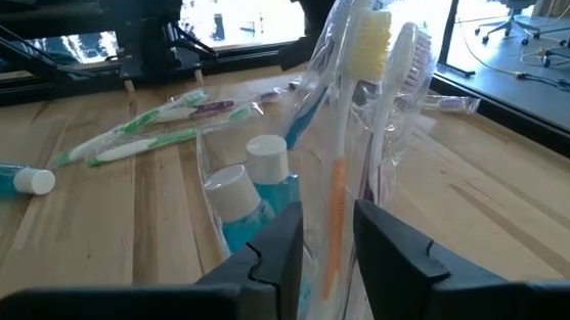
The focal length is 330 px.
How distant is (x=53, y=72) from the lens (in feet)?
1.656

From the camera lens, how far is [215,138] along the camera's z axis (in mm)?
388

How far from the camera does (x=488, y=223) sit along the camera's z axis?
0.819 ft

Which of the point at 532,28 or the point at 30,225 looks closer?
the point at 30,225

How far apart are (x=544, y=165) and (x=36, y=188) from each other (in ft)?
1.565

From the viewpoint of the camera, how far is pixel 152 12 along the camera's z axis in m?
0.495

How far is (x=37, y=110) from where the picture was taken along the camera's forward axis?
48.3cm

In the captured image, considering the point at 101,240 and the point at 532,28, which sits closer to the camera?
the point at 101,240

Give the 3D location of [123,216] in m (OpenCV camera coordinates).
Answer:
(-0.136, 0.048, 0.286)

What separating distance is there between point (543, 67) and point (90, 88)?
3.574 m

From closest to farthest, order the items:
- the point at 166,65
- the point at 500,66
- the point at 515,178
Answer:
1. the point at 515,178
2. the point at 166,65
3. the point at 500,66

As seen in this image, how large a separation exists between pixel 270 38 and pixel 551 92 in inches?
107.50

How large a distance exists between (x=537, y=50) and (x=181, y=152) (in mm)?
4023

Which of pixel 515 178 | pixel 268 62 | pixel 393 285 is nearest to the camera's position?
pixel 393 285

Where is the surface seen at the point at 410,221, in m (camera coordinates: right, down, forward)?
(0.100, 0.049, 0.258)

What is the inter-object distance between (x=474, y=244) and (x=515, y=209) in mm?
62

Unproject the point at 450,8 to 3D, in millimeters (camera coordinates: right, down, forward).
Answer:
(1553, -1420, 2988)

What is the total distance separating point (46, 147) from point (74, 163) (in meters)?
0.062

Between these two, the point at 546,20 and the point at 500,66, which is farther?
the point at 546,20

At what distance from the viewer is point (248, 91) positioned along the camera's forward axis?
0.504 meters

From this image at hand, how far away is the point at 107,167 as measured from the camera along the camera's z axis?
1.151 ft

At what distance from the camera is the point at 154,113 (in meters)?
0.424

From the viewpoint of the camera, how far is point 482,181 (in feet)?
0.960
